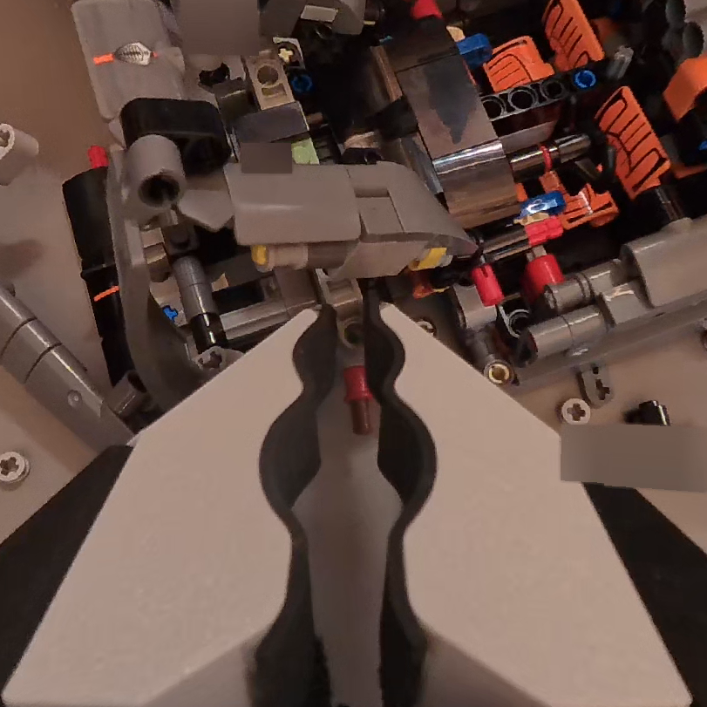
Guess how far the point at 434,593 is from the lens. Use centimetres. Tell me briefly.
Measured from the camera, the point at 434,593 is 7 centimetres away.
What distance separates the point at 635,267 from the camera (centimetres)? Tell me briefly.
From where the picture was taken, the point at 635,267 is about 15 centimetres away.
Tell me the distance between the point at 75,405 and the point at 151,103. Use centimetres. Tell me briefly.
The real-world distance between the point at 75,405 and the point at 151,103 is approximately 8 centimetres.
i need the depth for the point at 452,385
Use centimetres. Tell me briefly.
From where the picture was taken, the point at 452,385 is about 11 centimetres away.
